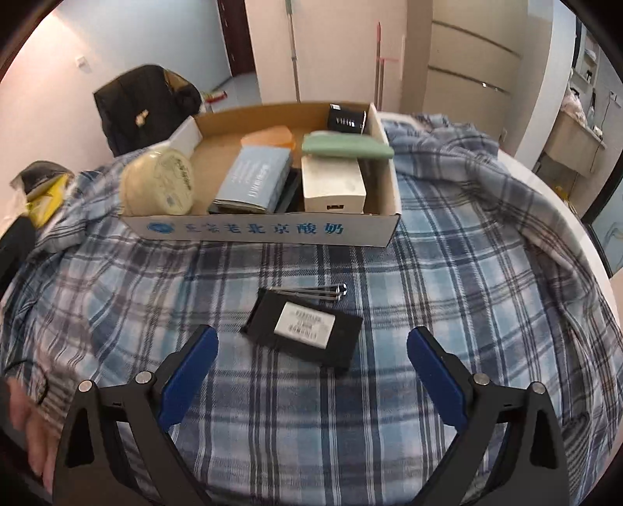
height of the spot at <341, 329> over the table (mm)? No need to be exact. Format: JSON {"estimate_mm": 17}
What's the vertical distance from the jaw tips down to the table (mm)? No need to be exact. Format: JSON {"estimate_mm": 20}
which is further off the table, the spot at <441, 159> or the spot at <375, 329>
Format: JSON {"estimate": "spot at <441, 159>"}
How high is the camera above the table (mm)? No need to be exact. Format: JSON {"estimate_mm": 148}
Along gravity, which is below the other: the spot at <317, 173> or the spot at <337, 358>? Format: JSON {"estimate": "spot at <337, 358>"}
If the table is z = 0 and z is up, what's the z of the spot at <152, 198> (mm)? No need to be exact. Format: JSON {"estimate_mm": 50}
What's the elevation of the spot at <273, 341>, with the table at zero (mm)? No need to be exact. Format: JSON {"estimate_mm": 18}
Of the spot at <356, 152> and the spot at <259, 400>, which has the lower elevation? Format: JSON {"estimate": "spot at <259, 400>"}
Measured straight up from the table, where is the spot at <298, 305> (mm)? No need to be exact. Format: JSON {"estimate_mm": 17}
